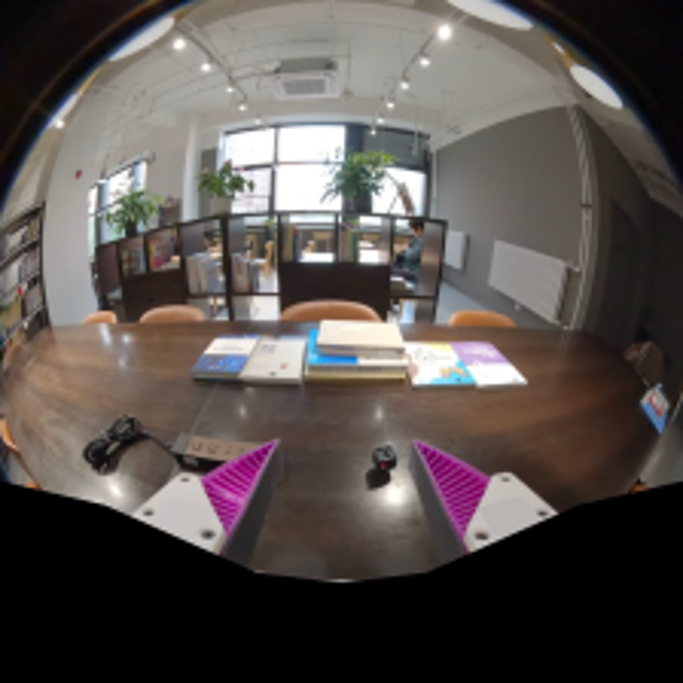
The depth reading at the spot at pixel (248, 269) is 6.0 ft.
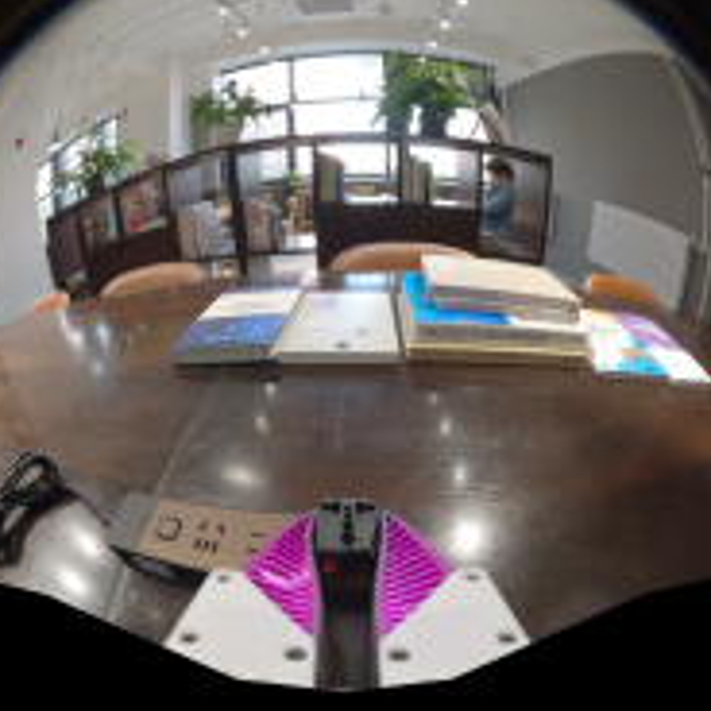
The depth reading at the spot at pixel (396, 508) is 0.8 ft.
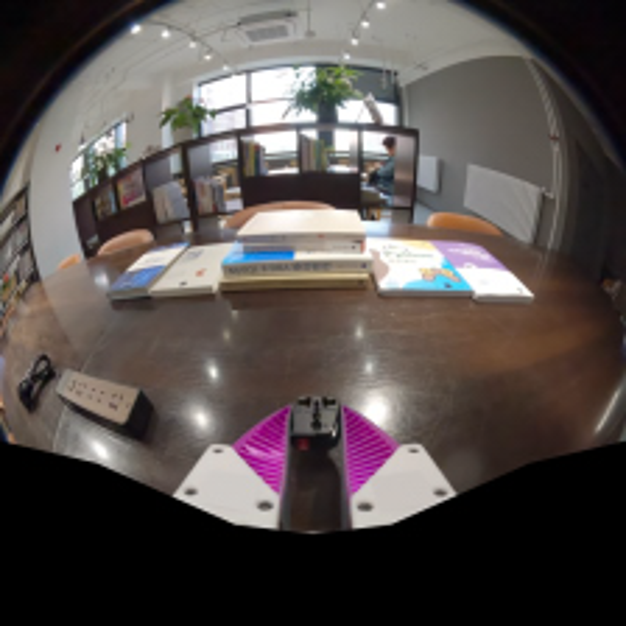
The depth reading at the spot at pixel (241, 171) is 4.5 ft.
